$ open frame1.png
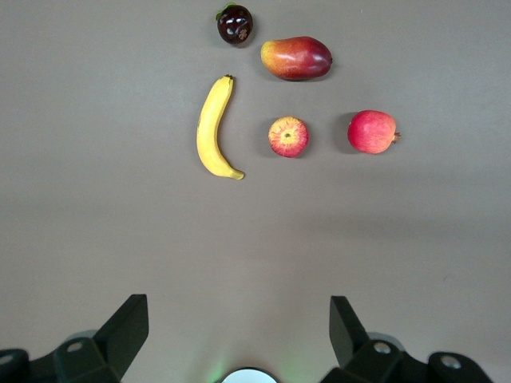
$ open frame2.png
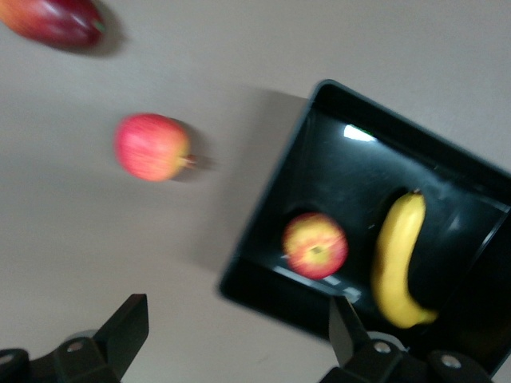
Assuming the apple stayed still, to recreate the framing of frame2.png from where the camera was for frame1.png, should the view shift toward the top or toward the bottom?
toward the top
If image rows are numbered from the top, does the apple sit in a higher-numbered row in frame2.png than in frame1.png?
yes
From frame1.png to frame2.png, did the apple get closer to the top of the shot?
no
